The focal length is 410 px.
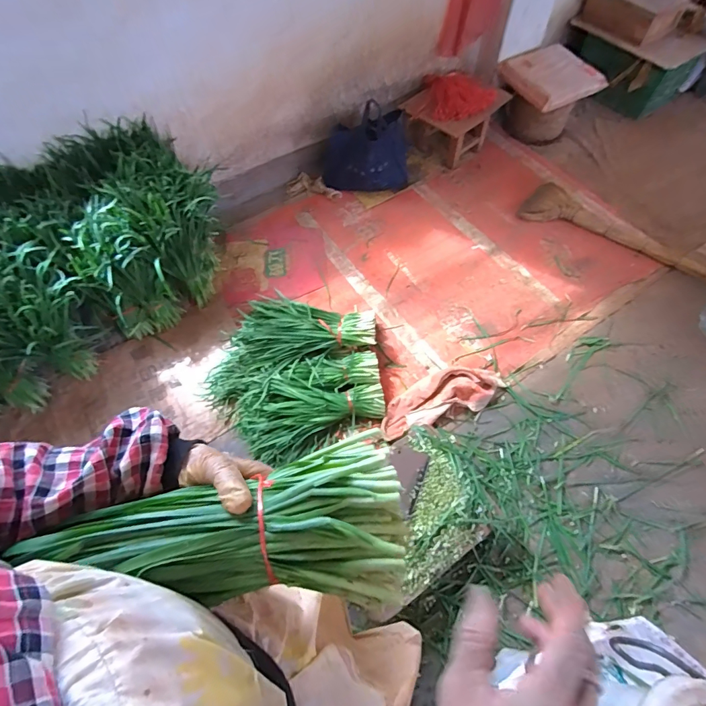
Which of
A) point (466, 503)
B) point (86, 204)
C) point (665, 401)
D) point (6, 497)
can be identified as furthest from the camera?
point (665, 401)

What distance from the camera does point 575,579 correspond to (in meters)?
1.085

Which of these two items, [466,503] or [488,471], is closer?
[466,503]

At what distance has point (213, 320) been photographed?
1.504m

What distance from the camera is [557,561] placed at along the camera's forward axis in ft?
3.647

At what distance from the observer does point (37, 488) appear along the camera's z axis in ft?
1.042

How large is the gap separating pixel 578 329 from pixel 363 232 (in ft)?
3.001

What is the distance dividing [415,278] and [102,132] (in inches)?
45.37

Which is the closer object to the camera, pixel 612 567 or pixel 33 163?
pixel 612 567

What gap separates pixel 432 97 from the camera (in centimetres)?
168.9

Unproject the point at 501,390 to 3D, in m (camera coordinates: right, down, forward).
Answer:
(0.498, 0.125, 1.365)

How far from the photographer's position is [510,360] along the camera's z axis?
4.591 feet

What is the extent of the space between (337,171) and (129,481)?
1.691 meters

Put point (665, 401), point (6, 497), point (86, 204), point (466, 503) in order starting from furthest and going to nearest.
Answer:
point (665, 401)
point (86, 204)
point (466, 503)
point (6, 497)

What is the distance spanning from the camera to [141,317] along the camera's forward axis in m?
1.387

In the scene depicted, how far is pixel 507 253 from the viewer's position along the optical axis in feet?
5.338

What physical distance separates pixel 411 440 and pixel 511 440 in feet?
1.197

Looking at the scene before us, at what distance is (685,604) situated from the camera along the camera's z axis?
1063 mm

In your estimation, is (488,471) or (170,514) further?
(488,471)

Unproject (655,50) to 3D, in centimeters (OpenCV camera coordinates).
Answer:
(144.1, -144.4, 194.7)

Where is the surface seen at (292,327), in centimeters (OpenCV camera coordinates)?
(-20.0, -8.5, 134.0)

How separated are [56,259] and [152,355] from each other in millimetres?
402

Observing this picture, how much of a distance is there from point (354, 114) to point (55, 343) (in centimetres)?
134.8
